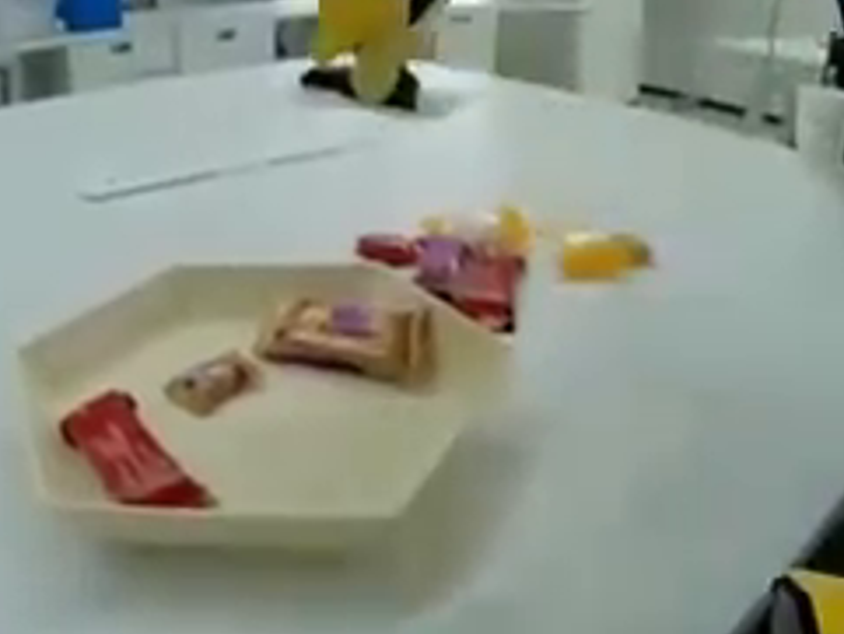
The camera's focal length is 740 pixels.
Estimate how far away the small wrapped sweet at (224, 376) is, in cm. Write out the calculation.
Physical span ~ 4.0 cm
Edges: (176, 405), (251, 360)
Span in pixels = sqrt((251 - 176)**2 + (405 - 360)**2) = 87 px
Distance = focal length * physical span / span in pixels = 740 * 4.0 / 87 = 34.0 cm
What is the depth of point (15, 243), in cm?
51.5
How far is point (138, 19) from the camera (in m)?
2.445
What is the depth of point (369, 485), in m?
0.273
